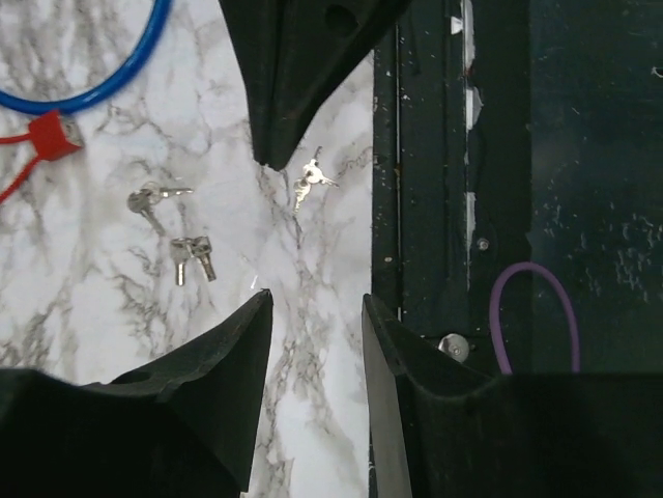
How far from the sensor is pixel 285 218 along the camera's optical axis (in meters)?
0.368

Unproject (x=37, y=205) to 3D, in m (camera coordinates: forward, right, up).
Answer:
(0.354, -0.262, 0.042)

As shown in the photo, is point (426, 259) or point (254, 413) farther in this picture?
point (426, 259)

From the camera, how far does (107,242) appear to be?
358 millimetres

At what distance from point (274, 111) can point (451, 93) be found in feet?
0.969

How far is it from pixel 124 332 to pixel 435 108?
1.146 ft

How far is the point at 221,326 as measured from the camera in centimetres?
10.8

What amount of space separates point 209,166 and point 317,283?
143 mm

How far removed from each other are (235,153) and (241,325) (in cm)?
28.5

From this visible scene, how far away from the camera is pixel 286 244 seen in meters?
0.369

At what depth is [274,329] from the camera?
0.370m

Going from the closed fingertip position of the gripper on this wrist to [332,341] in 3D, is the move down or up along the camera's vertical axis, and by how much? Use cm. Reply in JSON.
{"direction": "down", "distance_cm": 6.2}

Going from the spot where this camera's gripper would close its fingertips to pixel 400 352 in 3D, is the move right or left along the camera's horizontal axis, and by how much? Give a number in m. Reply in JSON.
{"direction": "right", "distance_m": 0.021}

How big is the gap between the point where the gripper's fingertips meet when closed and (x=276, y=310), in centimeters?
22.8

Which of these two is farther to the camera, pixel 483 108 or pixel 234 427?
pixel 483 108

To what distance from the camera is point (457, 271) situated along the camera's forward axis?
379mm

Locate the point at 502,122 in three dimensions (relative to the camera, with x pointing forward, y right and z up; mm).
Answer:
(378, 158, 123)

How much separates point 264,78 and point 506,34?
0.351 metres

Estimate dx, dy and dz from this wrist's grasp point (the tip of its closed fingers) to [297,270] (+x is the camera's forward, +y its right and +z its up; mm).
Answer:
(221, -27, 4)

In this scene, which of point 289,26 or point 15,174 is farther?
point 15,174

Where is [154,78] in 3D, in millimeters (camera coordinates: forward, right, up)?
(358, -160, 156)

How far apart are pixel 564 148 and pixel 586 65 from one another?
0.082 m

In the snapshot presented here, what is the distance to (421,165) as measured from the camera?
0.377 meters

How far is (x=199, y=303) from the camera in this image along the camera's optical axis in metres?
0.365

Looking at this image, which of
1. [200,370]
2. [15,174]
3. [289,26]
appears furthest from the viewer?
[15,174]

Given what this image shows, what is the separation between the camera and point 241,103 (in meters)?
0.364

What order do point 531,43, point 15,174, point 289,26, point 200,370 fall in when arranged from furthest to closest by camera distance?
point 531,43 > point 15,174 > point 289,26 > point 200,370
